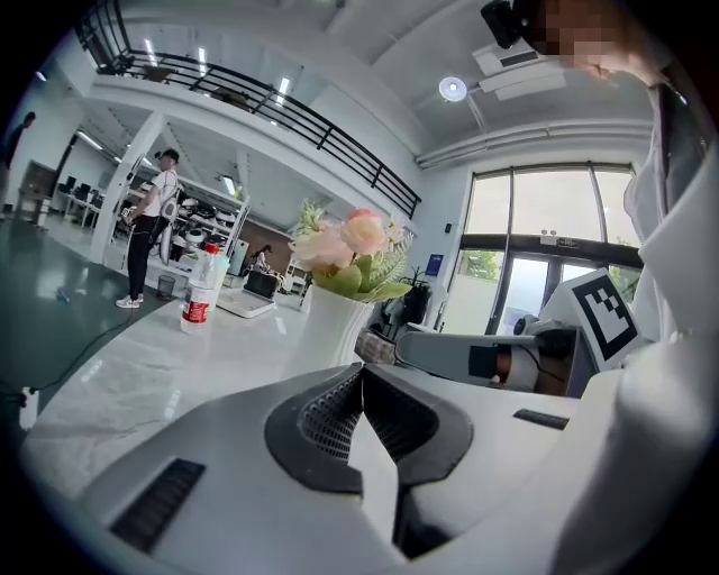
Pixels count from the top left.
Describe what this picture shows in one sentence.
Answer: A fisheye view over a gripper shows a white vase of pale pink flowers and a bottle with a red cap on a glossy table, with people, a balcony railing and glass doors in the background of a large indoor space.
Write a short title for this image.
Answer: Gripper Beside a Floral Tabletop
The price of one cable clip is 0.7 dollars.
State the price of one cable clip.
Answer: One cable clip costs 0.7 dollars.
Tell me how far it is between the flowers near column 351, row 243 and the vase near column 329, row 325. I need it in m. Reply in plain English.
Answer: Just about 0.09 metres.
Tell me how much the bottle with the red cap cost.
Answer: The photo doesn't show what the bottle cost, so I can't tell.
